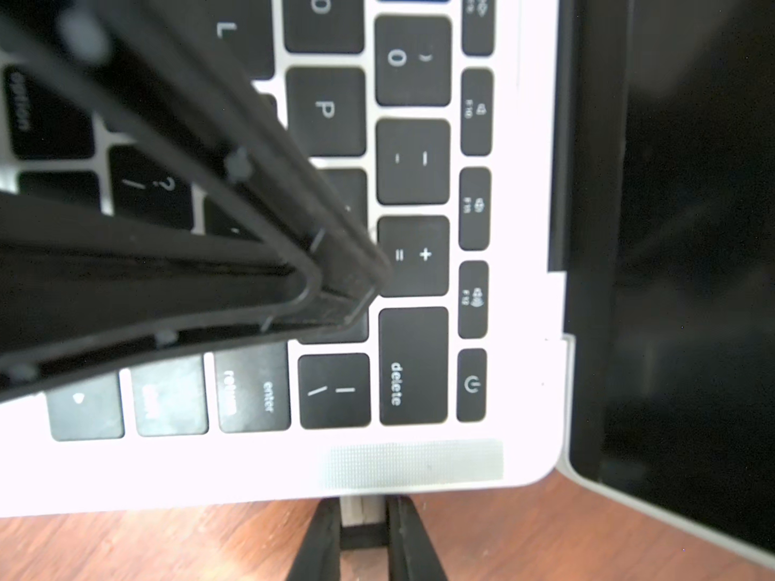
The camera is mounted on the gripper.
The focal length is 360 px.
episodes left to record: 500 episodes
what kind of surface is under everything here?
it looks like a reddish-brown wooden surface.

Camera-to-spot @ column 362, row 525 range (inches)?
approx. 3.7 in

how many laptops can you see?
just one

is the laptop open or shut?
the laptop is open, with its keys showing.

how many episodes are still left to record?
there are 500 episodes left to record.

